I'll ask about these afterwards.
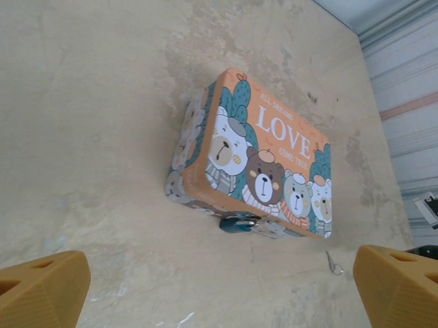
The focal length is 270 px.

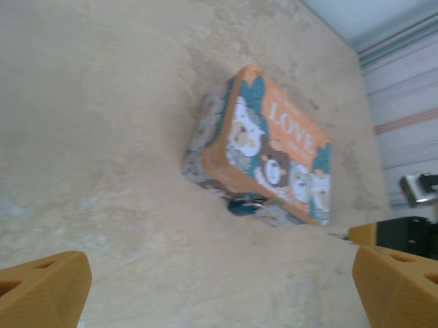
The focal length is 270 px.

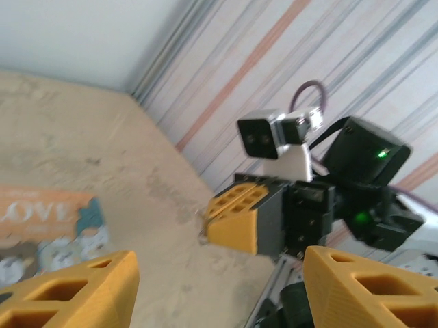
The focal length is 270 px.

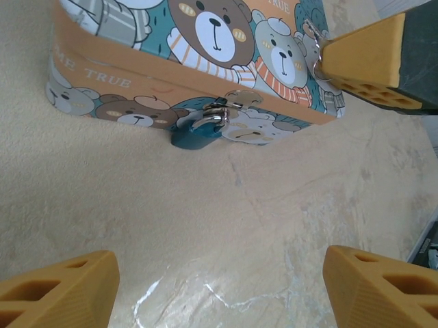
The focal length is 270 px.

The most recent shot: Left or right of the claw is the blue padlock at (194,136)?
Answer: left
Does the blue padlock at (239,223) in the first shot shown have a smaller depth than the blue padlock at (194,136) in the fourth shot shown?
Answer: No.
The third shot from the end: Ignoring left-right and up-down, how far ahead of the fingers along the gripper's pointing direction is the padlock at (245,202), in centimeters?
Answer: 18
